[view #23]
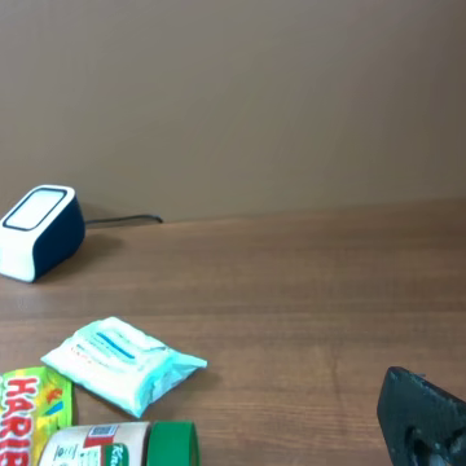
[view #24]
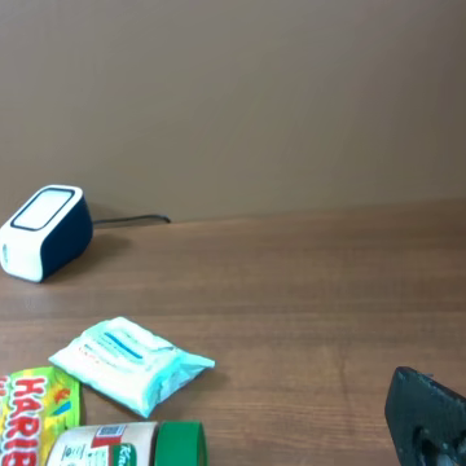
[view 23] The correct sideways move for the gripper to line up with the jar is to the left.
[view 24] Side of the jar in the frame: left.
